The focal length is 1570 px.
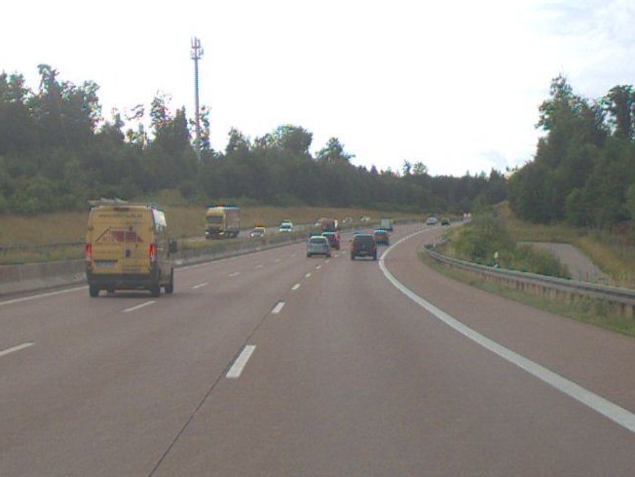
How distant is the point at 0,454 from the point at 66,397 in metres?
4.40

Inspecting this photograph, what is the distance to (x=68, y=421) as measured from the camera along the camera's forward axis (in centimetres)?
1396

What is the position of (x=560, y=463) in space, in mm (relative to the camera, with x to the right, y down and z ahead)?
(1763, 1557, 11376)

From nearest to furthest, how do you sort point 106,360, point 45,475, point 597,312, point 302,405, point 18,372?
point 45,475
point 302,405
point 18,372
point 106,360
point 597,312

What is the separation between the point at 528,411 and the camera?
15092 mm

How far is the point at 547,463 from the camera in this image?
1137 centimetres

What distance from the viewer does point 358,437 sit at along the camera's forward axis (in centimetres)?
1288

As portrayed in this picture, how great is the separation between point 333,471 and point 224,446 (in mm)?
1583

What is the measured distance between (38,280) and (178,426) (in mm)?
38324

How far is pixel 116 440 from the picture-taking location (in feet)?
41.5

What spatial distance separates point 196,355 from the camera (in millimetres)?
22608

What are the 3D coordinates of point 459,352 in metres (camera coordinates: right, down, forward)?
(2.14, 1.64, 23.67)

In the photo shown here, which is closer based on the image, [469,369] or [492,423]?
[492,423]

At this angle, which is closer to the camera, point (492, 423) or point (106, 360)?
point (492, 423)

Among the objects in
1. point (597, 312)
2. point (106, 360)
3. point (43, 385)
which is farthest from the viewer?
point (597, 312)

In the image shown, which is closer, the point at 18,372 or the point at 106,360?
the point at 18,372

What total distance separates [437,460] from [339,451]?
36.5 inches

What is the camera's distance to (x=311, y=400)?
16028 mm

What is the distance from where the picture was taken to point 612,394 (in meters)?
16.8

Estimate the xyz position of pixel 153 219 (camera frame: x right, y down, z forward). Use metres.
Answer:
(-4.59, -0.49, 44.30)

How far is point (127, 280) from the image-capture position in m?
42.9

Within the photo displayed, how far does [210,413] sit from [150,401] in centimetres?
130

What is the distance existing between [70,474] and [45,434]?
240 cm
